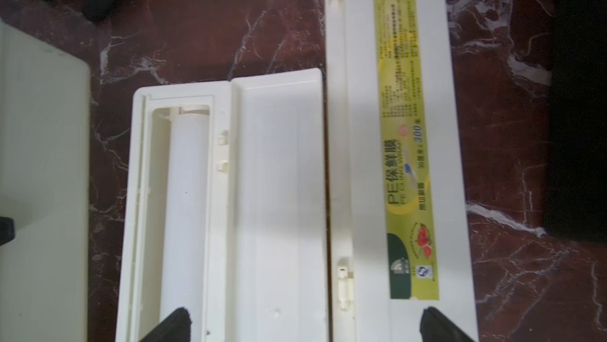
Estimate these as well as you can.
How much space is there between your fingertips and the label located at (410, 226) in cm? about 9.7 cm
